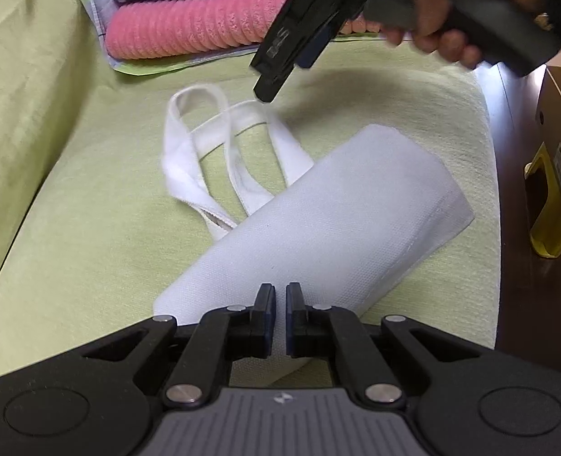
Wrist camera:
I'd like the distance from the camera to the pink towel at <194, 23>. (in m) Approx. 0.406 meters.
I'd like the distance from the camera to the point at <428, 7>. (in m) Approx. 0.157 meters.
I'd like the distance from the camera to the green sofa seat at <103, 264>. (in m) Approx. 0.281 meters.
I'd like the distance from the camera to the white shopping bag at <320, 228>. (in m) Approx. 0.170 meters.
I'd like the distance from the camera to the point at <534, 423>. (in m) Approx. 0.042 meters.
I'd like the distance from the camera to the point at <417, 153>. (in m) Approx. 0.174 meters.
